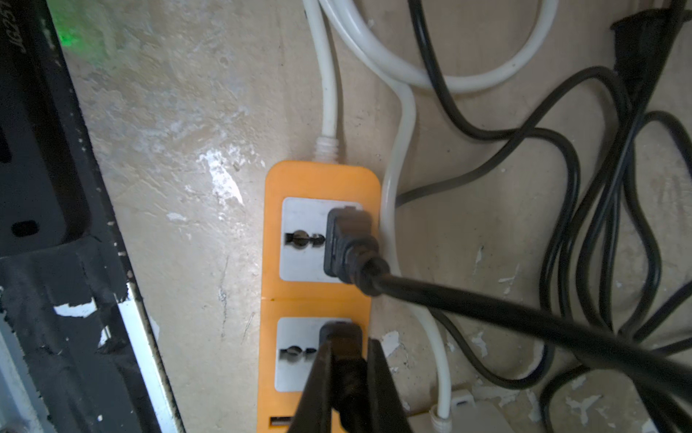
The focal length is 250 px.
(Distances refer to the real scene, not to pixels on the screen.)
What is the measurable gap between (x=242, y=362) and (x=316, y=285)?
7.6 centimetres

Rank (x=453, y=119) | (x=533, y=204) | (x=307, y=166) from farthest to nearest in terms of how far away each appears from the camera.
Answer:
(x=533, y=204)
(x=453, y=119)
(x=307, y=166)

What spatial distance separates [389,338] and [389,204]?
84 millimetres

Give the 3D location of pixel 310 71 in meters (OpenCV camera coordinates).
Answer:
(-0.018, -0.067, 0.123)

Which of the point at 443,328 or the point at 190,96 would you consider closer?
the point at 190,96

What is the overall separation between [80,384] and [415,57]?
0.788 feet

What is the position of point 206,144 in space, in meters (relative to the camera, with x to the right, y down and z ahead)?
(-0.070, -0.034, 0.122)

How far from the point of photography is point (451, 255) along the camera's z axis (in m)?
0.146

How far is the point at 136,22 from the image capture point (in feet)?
0.368

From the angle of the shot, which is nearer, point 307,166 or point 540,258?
point 307,166

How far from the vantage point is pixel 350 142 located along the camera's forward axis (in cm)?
13.0

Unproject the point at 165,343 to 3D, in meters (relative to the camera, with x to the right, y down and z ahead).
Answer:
(-0.099, 0.065, 0.134)

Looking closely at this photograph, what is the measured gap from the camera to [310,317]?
108mm

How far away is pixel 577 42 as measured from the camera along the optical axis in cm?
13.7

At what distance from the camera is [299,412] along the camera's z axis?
0.062m

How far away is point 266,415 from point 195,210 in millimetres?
98

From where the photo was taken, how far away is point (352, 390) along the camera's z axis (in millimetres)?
78

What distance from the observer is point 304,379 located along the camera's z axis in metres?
0.112

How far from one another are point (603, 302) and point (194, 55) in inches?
10.41

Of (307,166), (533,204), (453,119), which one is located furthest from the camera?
(533,204)

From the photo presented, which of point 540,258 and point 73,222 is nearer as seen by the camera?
point 73,222

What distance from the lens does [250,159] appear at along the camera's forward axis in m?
0.125

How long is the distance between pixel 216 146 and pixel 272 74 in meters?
0.044
